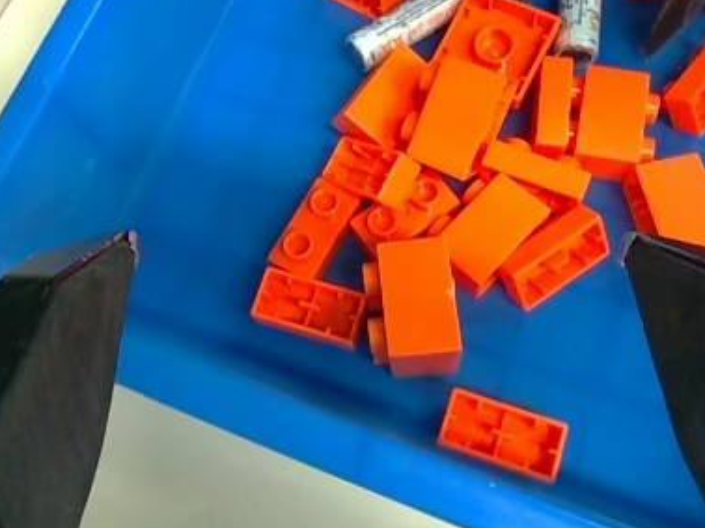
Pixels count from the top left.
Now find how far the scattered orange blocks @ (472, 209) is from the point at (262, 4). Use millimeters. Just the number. 110
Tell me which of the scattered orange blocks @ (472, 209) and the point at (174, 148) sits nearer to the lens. scattered orange blocks @ (472, 209)
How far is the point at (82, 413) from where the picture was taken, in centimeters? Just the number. 8.0
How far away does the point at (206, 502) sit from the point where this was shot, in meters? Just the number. 0.200
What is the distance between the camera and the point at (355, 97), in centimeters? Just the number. 21.8
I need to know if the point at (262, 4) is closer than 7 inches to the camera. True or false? false
